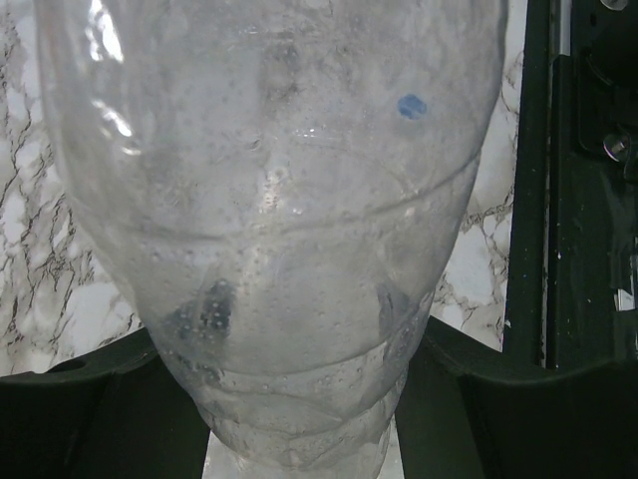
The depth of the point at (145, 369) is 0.08 meters.
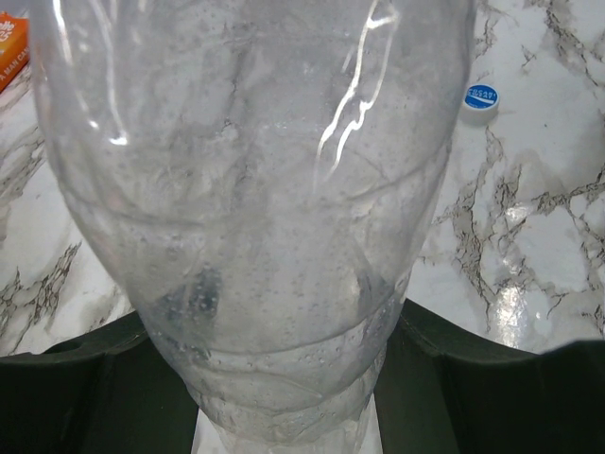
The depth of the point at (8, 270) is 0.31 meters.
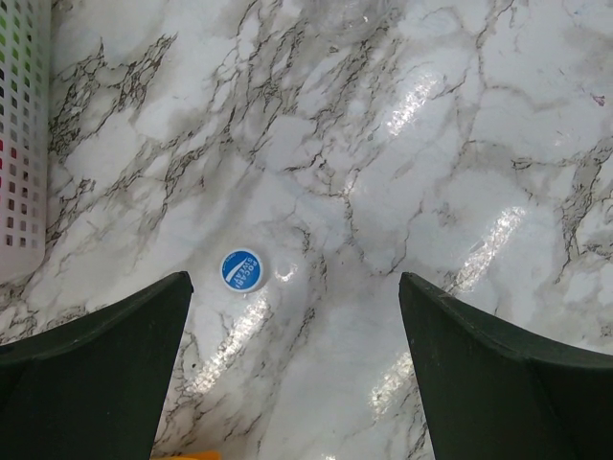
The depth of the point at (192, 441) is 0.24 meters.
